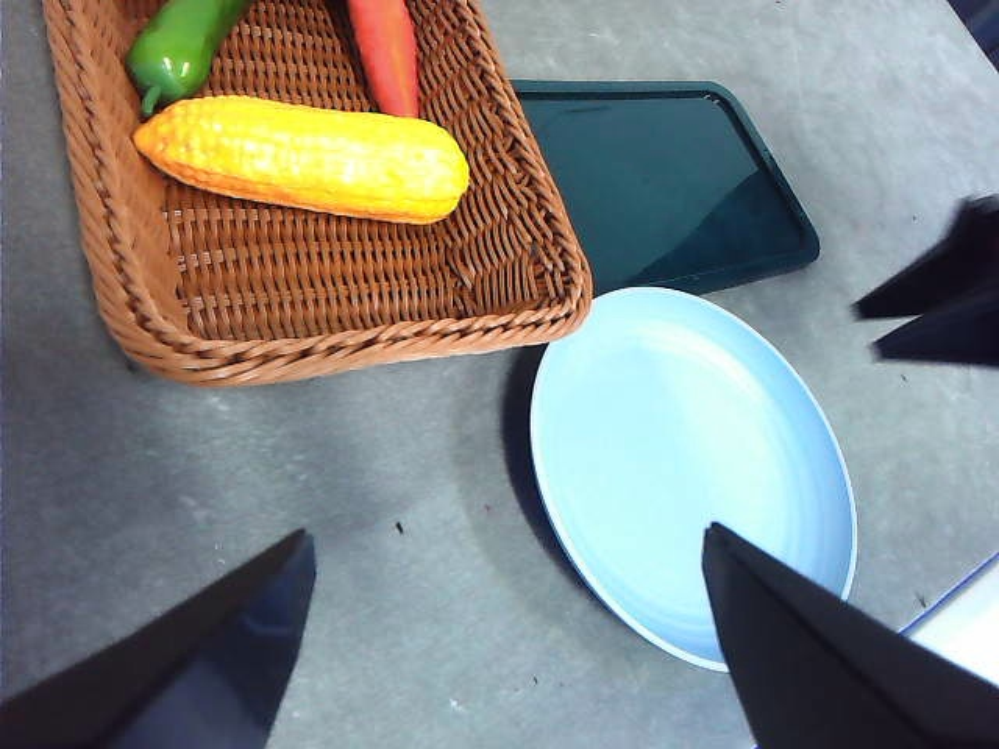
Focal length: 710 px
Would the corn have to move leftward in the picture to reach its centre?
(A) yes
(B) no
B
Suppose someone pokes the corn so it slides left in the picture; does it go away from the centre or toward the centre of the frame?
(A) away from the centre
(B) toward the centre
A
